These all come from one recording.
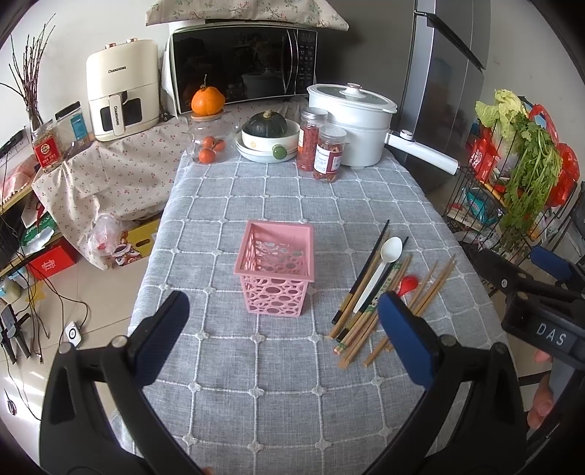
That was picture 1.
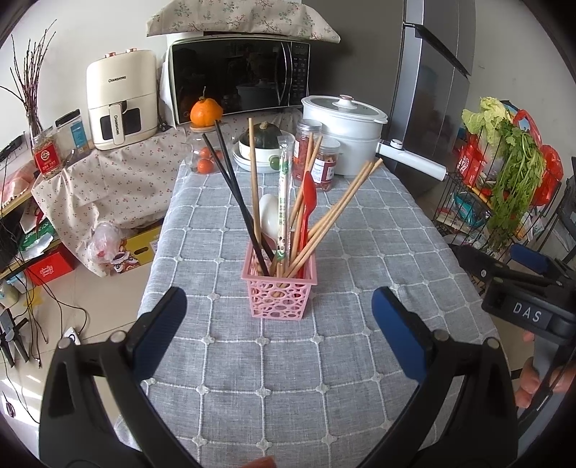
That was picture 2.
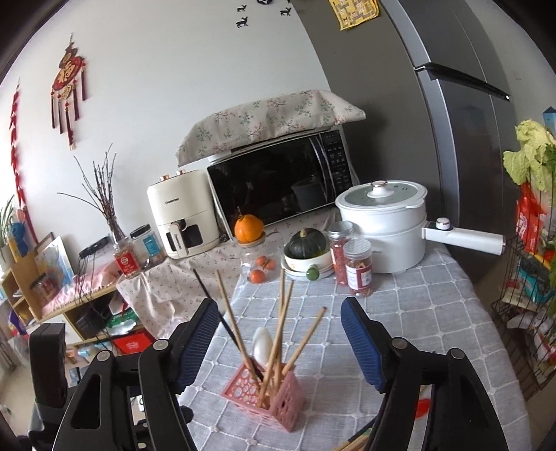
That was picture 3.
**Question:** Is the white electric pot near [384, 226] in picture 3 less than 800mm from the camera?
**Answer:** Yes.

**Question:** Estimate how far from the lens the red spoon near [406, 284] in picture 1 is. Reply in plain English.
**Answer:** It's 297mm away.

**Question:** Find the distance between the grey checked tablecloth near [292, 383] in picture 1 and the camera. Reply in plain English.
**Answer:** It's about 210mm away.

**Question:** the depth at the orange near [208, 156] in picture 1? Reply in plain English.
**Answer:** 511mm, roughly.

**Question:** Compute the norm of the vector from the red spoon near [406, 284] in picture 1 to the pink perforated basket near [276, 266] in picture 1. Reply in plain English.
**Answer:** I get 199mm.

